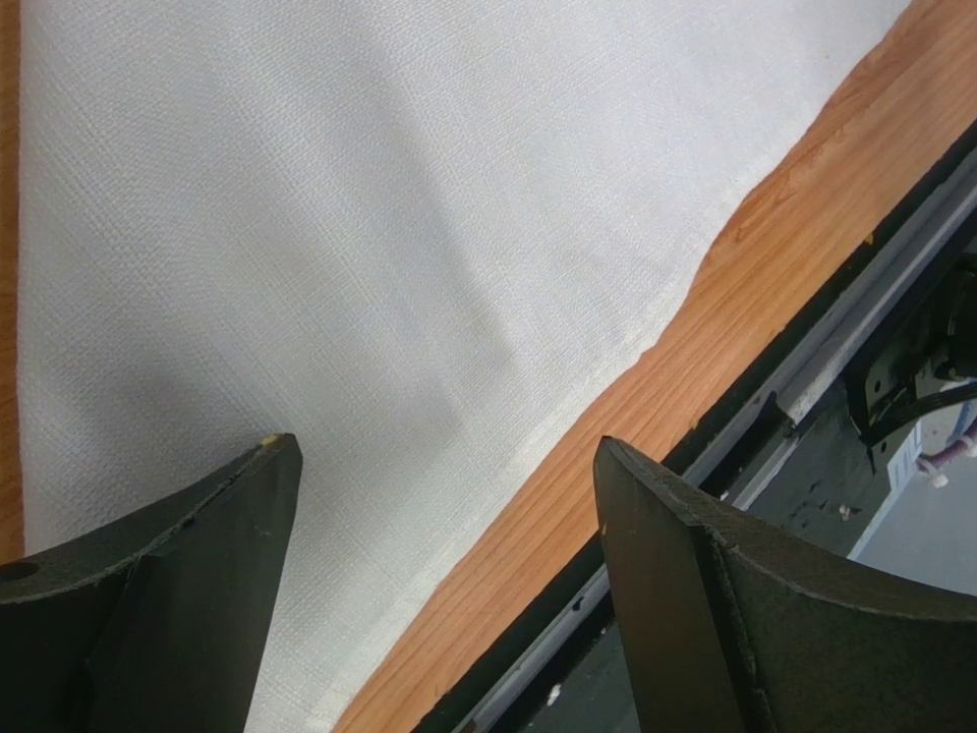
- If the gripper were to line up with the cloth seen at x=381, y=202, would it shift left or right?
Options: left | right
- left
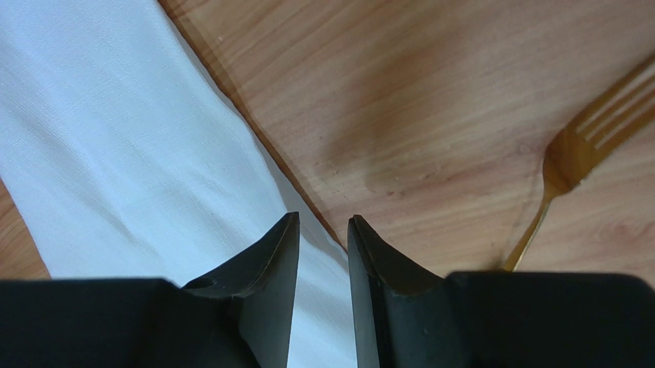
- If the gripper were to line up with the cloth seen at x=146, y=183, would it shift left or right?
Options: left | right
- left
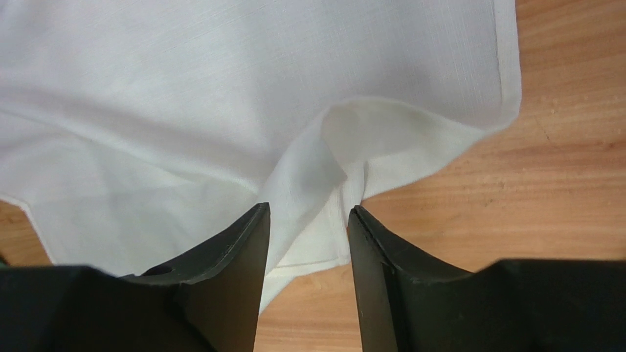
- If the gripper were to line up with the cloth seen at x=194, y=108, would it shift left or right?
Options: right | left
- left
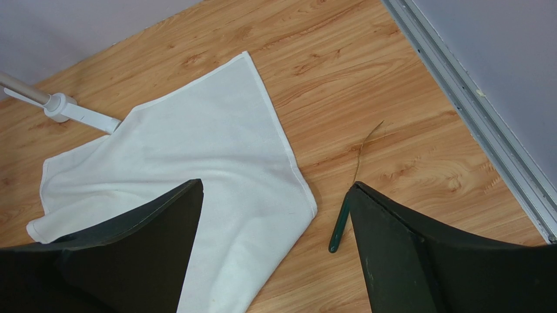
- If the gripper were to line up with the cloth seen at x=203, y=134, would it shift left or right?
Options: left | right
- left
